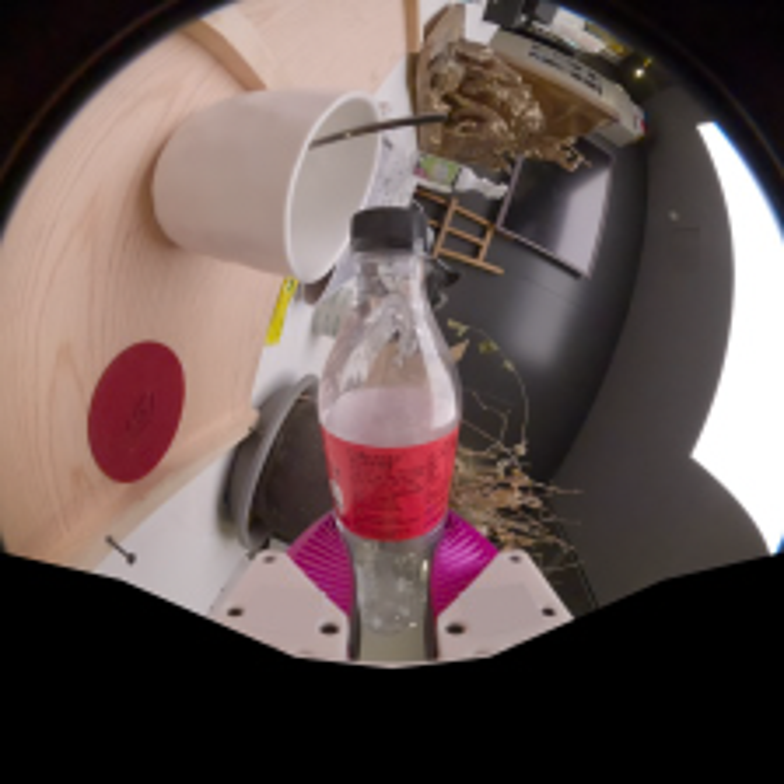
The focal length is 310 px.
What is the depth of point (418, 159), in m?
0.53
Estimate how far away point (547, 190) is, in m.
1.83
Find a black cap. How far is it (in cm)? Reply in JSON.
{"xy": [376, 225], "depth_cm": 8.4}
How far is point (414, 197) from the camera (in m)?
2.02
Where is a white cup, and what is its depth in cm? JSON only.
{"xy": [239, 180], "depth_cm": 6.8}
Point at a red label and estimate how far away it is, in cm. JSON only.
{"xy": [393, 495], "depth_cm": 9.6}
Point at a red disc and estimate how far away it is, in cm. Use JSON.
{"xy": [138, 400], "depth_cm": 12.8}
